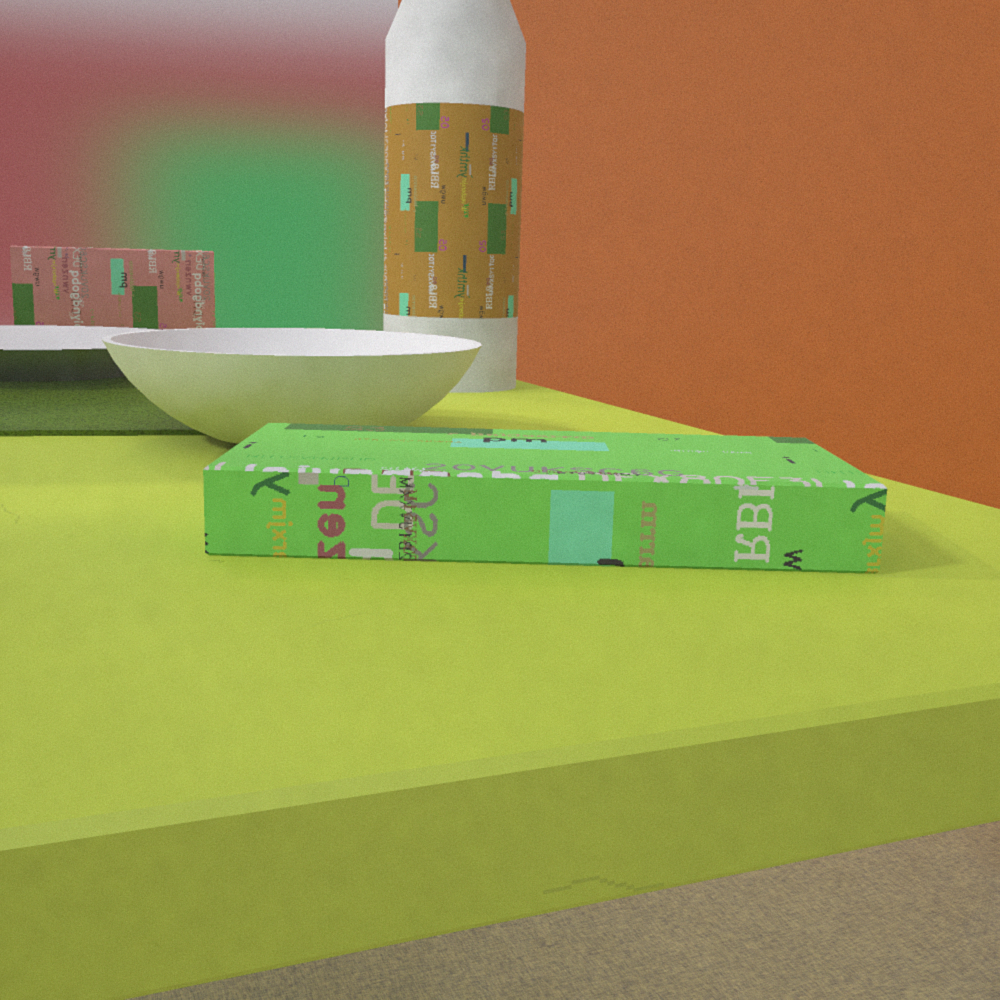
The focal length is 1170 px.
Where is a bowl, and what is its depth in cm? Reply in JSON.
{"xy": [290, 382], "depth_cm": 39.1}
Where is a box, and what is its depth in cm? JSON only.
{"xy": [543, 499], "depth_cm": 28.0}
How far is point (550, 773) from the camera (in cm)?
17.6
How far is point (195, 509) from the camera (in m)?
0.333
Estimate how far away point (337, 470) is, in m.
0.279
